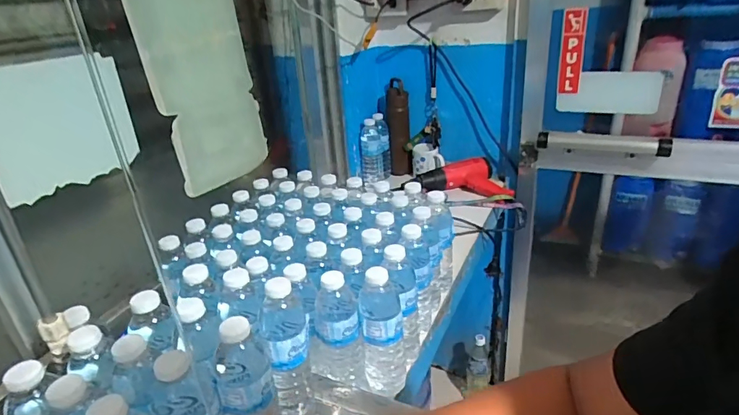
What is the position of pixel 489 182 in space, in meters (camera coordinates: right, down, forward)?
(0.341, -0.071, 1.271)

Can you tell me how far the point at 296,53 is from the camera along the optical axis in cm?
114.0

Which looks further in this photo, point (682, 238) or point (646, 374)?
point (682, 238)

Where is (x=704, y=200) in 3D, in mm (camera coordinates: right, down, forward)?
(1454, -30, 1937)

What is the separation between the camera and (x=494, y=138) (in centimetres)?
130.3

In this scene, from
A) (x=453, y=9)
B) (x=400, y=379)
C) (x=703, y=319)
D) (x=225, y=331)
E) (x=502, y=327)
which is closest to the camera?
(x=703, y=319)

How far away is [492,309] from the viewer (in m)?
1.595

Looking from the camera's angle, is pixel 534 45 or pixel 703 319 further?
pixel 534 45

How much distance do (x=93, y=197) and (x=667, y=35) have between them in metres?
2.087

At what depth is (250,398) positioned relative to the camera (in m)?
0.485

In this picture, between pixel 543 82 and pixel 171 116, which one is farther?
pixel 543 82

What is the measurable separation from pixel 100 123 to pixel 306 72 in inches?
25.11

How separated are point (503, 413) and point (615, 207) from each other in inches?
77.38

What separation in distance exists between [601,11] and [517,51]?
3.788 feet

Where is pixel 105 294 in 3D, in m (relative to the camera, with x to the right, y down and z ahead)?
(-0.412, 0.136, 0.697)

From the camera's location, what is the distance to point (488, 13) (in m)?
1.117

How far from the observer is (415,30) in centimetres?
117.6

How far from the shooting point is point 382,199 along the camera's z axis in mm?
862

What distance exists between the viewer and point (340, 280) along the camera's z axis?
1.986 ft

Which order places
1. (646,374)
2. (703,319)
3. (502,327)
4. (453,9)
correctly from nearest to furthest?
(703,319) < (646,374) < (453,9) < (502,327)

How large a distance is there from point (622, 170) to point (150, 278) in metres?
1.104

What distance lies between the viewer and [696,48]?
1805mm

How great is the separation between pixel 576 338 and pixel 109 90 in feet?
7.100
